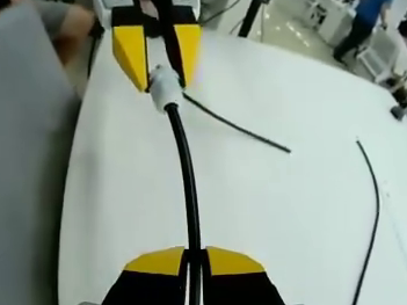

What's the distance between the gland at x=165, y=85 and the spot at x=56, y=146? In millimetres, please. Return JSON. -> {"value_mm": 217}
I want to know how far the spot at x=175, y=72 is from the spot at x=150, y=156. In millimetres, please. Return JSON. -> {"value_mm": 173}
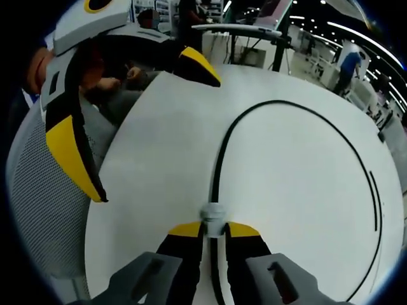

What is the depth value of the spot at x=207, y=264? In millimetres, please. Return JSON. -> {"value_mm": 102}
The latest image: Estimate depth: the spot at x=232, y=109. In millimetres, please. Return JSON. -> {"value_mm": 221}
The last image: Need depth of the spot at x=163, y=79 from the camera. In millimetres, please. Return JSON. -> {"value_mm": 300}
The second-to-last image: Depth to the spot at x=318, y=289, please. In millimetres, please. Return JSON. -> {"value_mm": 271}
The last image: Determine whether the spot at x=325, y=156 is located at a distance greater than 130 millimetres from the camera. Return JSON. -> {"value": true}
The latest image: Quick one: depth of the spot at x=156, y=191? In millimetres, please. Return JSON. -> {"value_mm": 143}
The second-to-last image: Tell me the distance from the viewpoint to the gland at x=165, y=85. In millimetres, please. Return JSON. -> {"value_mm": 149}
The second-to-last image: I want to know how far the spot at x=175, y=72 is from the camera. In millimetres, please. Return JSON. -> {"value_mm": 162}
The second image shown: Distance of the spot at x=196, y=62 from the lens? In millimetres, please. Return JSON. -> {"value_mm": 100}
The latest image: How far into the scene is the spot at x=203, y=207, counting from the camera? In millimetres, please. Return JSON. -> {"value_mm": 121}
